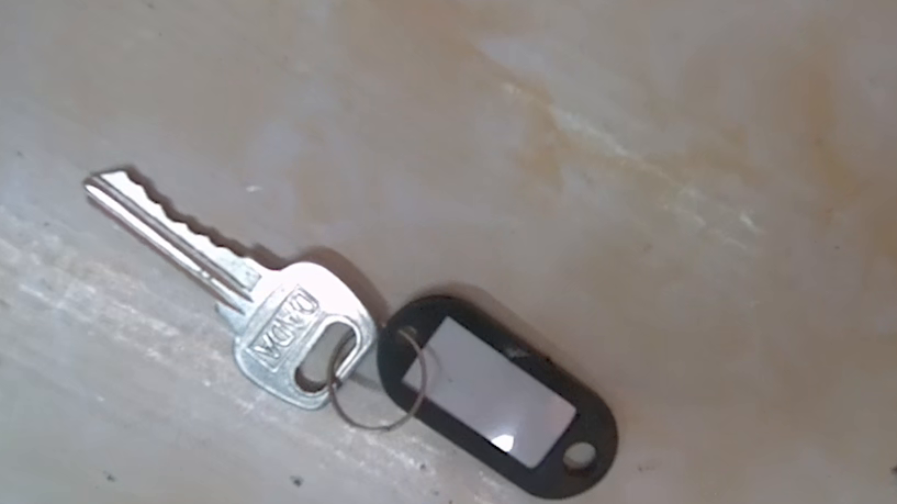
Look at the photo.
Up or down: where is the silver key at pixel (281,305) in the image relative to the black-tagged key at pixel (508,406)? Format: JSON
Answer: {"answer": "up"}
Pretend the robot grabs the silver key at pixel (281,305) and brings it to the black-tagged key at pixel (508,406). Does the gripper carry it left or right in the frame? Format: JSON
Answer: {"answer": "right"}
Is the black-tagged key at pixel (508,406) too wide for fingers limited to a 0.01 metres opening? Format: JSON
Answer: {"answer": true}
